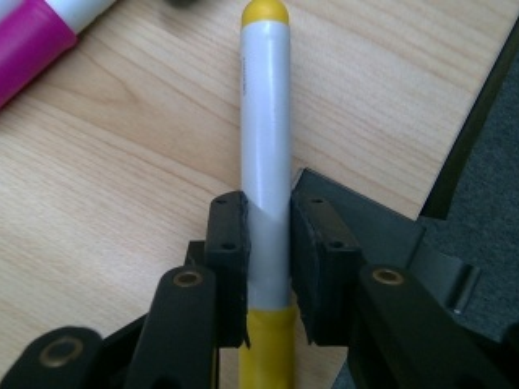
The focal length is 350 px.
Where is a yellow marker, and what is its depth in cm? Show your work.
Position in the image: (266, 360)
Edge pixels: (246, 194), (290, 194)
Span in the image = 290 - 246 = 44 px
Real span ≈ 1.1 cm
Distance = focal length · real span / span in the image = 350 · 1.1 / 44 = 8.8 cm
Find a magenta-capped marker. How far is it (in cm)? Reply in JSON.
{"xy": [5, 59], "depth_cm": 10.5}
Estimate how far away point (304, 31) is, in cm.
12.1
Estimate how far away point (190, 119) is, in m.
0.119
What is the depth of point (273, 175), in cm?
8.6
